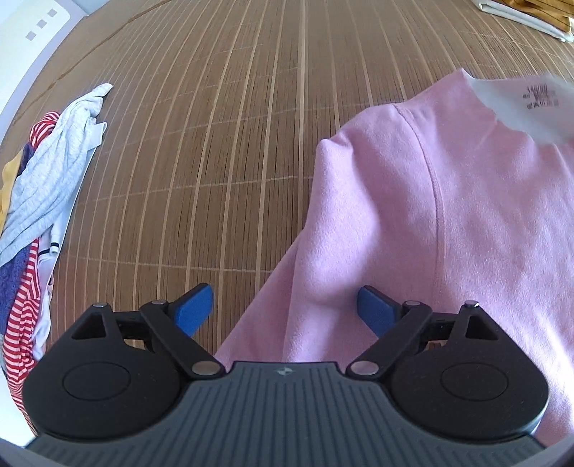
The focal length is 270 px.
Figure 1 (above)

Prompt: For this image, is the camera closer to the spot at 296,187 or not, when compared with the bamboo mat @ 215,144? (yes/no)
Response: yes

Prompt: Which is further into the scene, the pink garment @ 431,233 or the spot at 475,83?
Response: The spot at 475,83 is further away.

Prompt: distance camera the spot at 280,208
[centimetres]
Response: I'd estimate 18.8 cm.

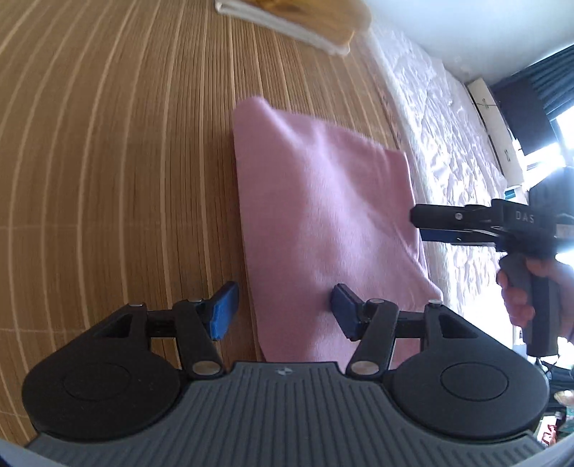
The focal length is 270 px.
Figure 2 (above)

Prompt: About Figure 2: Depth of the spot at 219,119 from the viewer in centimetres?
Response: Approximately 18.6 cm.

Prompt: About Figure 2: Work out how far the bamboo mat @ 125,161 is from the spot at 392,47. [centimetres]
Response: Looks like 150.1 cm.

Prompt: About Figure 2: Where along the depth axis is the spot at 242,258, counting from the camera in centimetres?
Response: About 17.3 cm.

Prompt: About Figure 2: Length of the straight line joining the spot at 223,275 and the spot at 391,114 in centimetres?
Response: The distance is about 31.2 cm.

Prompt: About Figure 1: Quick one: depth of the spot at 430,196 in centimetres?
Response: The depth is 14.7 cm.

